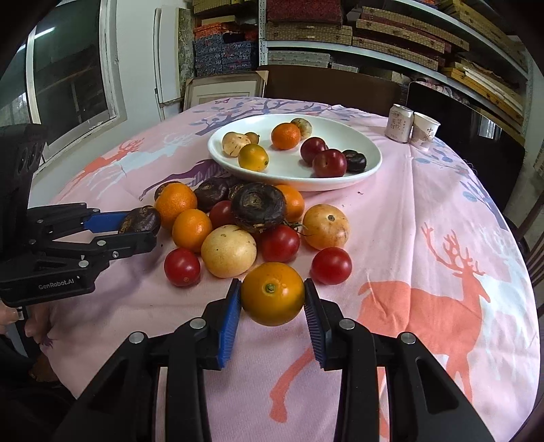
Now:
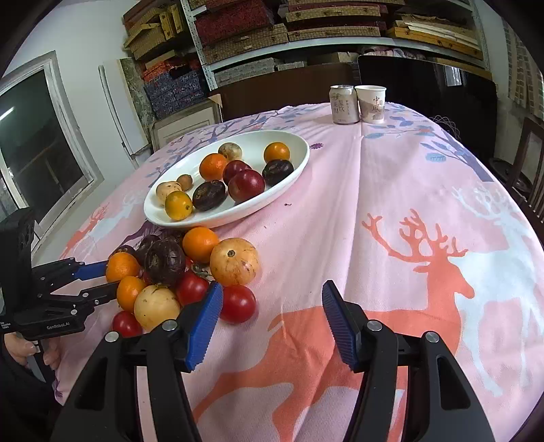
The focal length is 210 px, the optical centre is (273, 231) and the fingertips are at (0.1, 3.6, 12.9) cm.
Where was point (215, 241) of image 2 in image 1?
[302, 204]
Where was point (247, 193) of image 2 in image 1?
[334, 170]
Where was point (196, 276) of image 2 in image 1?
[290, 230]
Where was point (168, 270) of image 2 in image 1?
[274, 213]
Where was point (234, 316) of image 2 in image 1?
[330, 277]
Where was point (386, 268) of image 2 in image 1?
[436, 268]
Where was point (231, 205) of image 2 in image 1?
[308, 176]
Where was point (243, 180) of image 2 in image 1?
[333, 158]
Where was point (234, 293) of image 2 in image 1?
[336, 255]
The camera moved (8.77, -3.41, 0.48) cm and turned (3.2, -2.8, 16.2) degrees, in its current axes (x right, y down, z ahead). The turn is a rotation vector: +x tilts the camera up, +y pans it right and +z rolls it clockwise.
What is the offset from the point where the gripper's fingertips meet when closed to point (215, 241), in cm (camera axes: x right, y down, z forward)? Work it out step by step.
Same point in image 1: (302, 204)
Lens distortion: small
Without the rotation = (302, 204) rotated by (-3.2, 2.8, -16.2) degrees = (305, 207)
Parallax in x = 305 - 215 = 90 px
Pixels from centre = 305 - 273 = 32 px
Depth = (focal length × move right - pixels from centre × move ahead) / parallax = (210 × 8.77 - 32 × 0.48) / 90 = (1841.7 - 15.36) / 90 = 1826.34 / 90 = 20.3 cm
Right of the camera = (x - centre x) × depth / focal length = (215 - 273) × 20.3 / 210 = -5.6 cm
Down from the camera = (y - centre y) × depth / focal length = (241 - 231) × 20.3 / 210 = 1.0 cm
From the fingertips = (right, down, depth) - fingertips = (-5.6, 1.0, 20.3) - (0.1, 3.6, 12.9) = (-5.7, -2.6, 7.4) cm
If I closed now, would that point be between the fingertips? no
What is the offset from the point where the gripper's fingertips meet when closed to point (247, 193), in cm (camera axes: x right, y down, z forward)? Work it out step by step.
Same point in image 1: (334, 170)
Lens distortion: small
Without the rotation = (334, 170) rotated by (-3.2, 2.8, -16.2) degrees = (326, 166)
Parallax in x = 326 - 247 = 79 px
Pixels from centre = 326 - 273 = 53 px
Depth = (focal length × move right - pixels from centre × move ahead) / parallax = (210 × 8.77 - 53 × 0.48) / 79 = (1841.7 - 25.44) / 79 = 1816.26 / 79 = 23.0 cm
Right of the camera ≈ -2.9 cm
Down from the camera ≈ -4.3 cm
From the fingertips = (right, down, depth) - fingertips = (-2.9, -4.3, 23.0) - (0.1, 3.6, 12.9) = (-3.0, -7.9, 10.1) cm
If I closed now, would that point be between the fingertips? no
